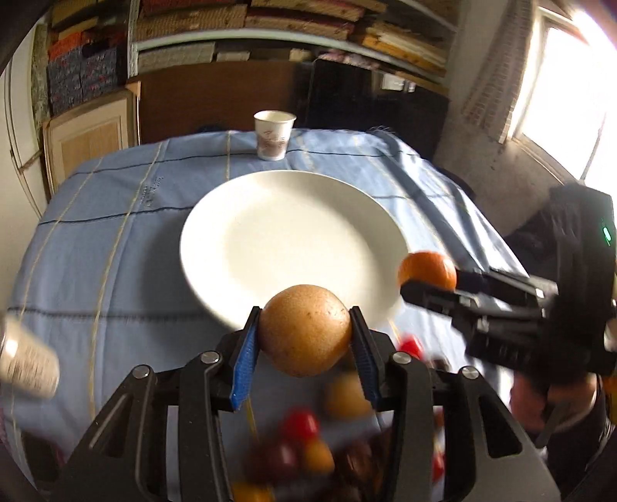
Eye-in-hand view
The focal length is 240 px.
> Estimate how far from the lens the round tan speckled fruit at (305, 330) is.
The camera is 9 cm from the round tan speckled fruit at (305, 330).
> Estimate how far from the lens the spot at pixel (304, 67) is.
The camera is 93 cm from the spot at pixel (304, 67).
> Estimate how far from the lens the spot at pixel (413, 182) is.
The camera is 43 cm from the spot at pixel (413, 182).
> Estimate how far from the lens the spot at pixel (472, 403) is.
The camera is 5 cm from the spot at pixel (472, 403).
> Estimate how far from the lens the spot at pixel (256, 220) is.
The camera is 30 cm from the spot at pixel (256, 220).
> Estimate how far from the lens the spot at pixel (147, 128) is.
The camera is 87 cm from the spot at pixel (147, 128).
